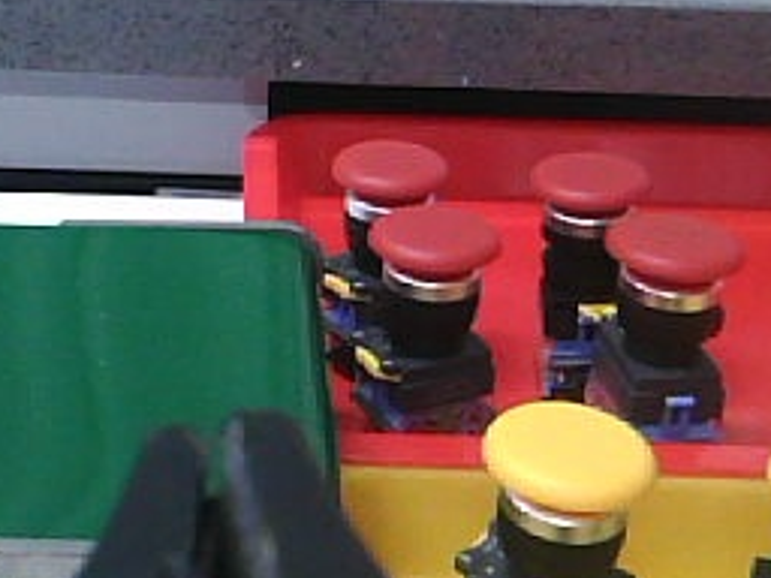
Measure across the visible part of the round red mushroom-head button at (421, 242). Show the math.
Actual size: about 3.6 cm
Edges: (371, 242), (498, 242)
Apparent size = 498 - 371 = 127 px
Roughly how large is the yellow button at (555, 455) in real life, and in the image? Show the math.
Actual size: about 3.7 cm
Edges: (483, 441), (654, 475)
Apparent size = sqrt((654 - 483)^2 + (475 - 441)^2) = 174 px
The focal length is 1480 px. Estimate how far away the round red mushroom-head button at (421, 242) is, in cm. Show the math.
Depth = focal length * actual size / apparent size = 1480 * 3.6 / 127 = 42.0 cm
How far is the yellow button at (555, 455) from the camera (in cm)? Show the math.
Depth = focal length * actual size / apparent size = 1480 * 3.7 / 174 = 31.5 cm
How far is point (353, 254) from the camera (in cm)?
48.7
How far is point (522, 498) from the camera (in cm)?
32.8
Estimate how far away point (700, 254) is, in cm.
42.3
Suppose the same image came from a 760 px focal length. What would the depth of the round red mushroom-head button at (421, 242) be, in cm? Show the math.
Depth = focal length * actual size / apparent size = 760 * 3.6 / 127 = 21.5 cm
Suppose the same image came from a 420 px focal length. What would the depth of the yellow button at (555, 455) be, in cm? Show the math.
Depth = focal length * actual size / apparent size = 420 * 3.7 / 174 = 8.9 cm
